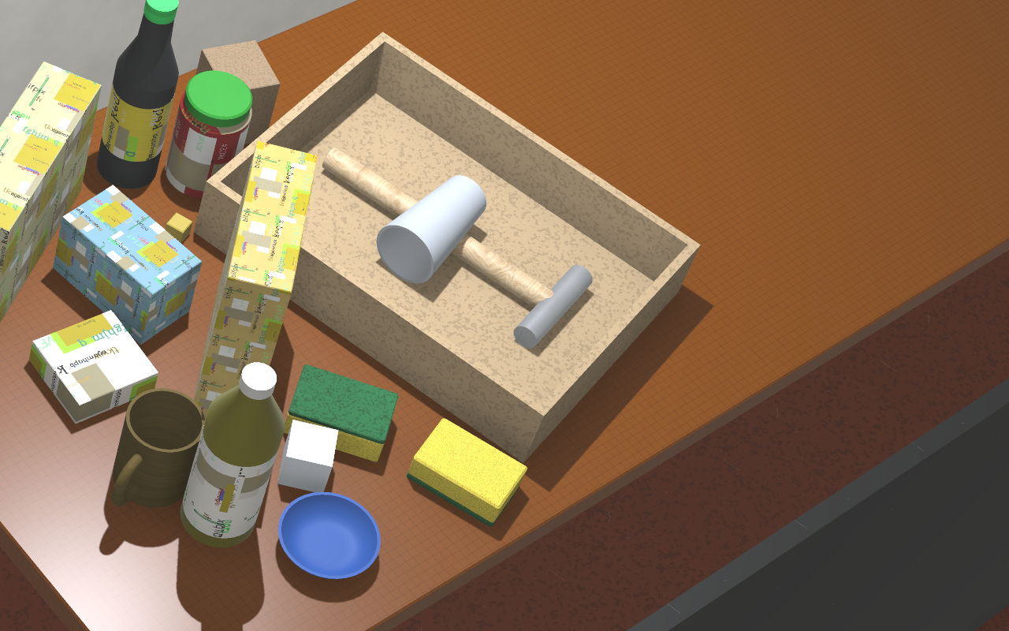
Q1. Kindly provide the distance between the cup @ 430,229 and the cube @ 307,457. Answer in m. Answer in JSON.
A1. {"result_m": 0.30}

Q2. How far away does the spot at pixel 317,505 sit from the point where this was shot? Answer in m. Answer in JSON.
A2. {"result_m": 2.38}

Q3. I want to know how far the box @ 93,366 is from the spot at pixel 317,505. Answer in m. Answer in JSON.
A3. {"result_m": 0.24}

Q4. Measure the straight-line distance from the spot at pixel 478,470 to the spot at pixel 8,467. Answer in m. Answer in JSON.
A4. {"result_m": 0.43}

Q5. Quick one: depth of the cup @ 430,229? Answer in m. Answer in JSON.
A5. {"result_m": 2.55}

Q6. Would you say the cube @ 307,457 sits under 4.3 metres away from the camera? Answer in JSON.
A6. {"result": true}

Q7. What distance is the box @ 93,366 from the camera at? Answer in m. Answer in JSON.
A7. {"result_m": 2.39}

